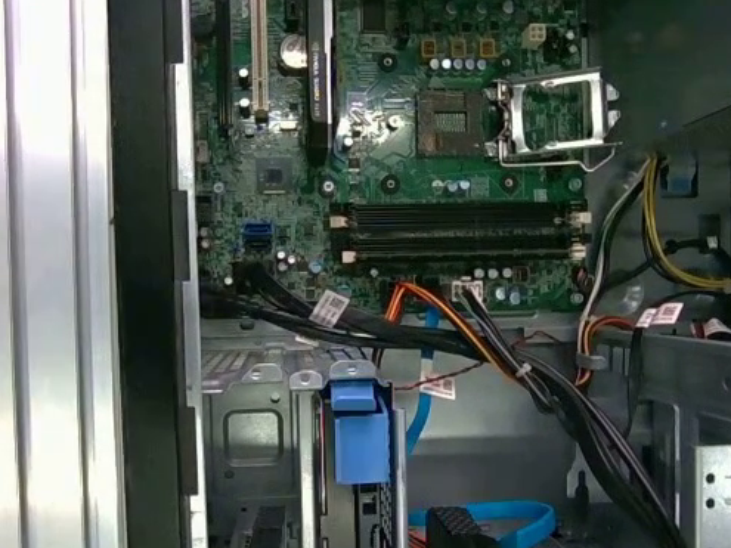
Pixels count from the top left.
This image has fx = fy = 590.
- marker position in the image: No marker visible
- the point at (x=499, y=76) vs the point at (x=164, y=48) nearer: point at (x=164, y=48)
- camera range to the ribbed metal table (centimetres): 35.0
